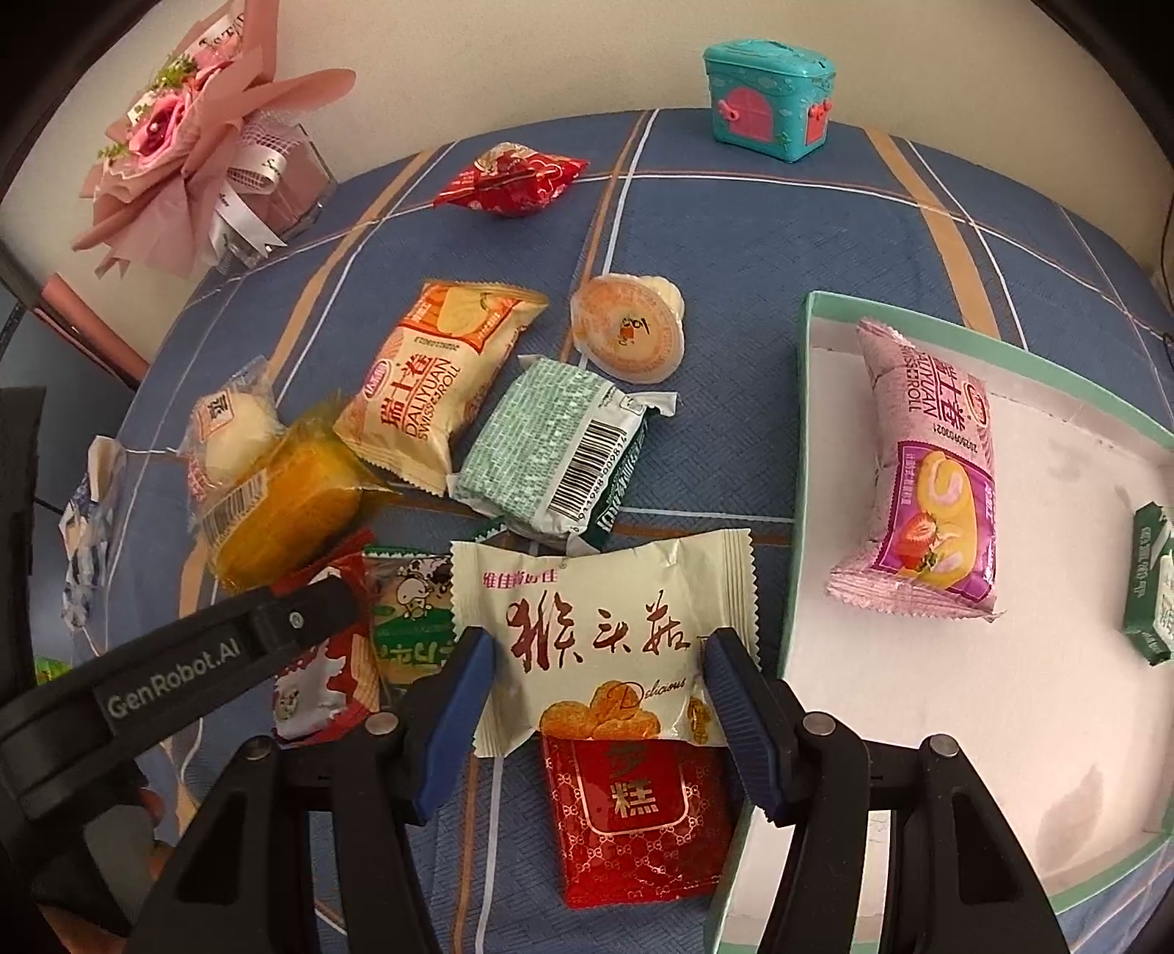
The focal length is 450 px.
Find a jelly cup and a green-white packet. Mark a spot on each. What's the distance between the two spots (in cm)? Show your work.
Jelly cup: pixel (628, 338), depth ≈ 16.3 cm
Green-white packet: pixel (557, 448), depth ≈ 14.5 cm
Difference across the image ≈ 5.2 cm
Depth difference = 16.3 - 14.5 = 1.8 cm
Total distance = √(difference across the image² + depth difference²) = √(5.2² + 1.8²) = 5.5 cm
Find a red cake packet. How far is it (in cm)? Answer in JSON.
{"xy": [638, 815], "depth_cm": 11.6}
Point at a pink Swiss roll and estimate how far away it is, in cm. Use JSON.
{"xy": [932, 478], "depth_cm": 10.3}
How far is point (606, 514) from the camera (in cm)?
14.9
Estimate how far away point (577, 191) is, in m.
0.229
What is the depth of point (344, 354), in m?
0.224
